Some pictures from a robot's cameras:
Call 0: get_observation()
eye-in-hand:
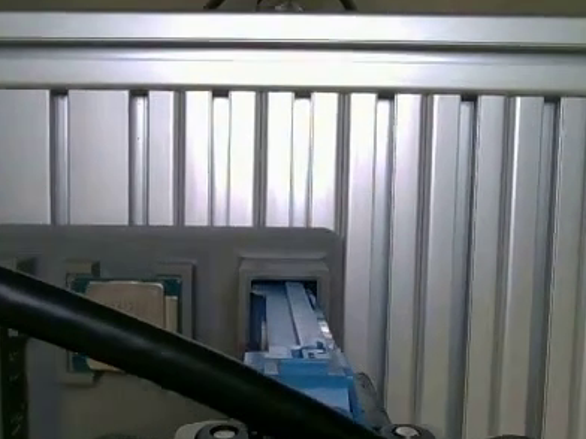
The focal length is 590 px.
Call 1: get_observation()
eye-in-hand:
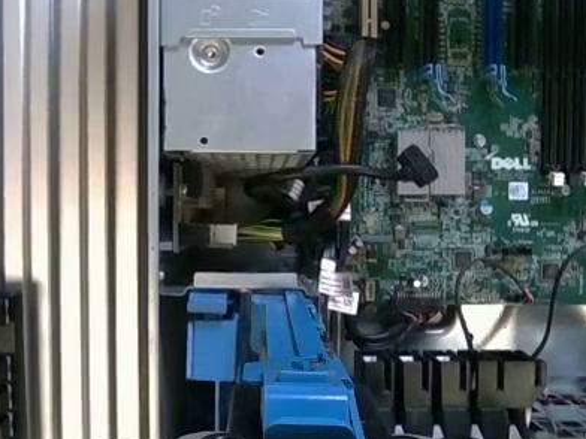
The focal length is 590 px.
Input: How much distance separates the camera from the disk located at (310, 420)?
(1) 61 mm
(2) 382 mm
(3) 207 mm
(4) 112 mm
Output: (4)
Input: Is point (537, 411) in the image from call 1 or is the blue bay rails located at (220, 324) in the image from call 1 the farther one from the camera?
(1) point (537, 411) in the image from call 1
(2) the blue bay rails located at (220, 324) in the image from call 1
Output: (1)
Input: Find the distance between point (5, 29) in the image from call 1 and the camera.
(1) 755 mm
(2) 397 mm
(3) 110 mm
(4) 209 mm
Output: (2)
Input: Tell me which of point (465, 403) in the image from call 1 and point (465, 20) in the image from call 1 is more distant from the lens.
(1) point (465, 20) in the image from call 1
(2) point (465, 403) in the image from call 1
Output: (1)
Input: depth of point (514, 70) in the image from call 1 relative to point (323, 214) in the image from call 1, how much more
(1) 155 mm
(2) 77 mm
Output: (2)
